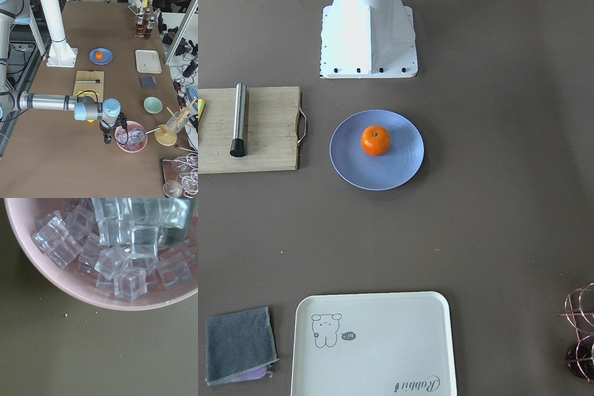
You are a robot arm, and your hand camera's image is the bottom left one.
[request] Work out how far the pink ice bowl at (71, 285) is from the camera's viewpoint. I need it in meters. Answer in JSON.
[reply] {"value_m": 0.201}
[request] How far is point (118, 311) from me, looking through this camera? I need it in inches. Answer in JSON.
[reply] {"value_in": 11.3}
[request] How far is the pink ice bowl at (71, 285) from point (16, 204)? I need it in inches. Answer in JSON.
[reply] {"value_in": 3.2}
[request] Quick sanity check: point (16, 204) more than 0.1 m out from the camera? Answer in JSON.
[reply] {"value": true}
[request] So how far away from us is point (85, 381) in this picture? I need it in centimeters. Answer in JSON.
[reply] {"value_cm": 29.2}
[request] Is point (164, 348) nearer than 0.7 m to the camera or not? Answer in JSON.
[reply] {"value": true}
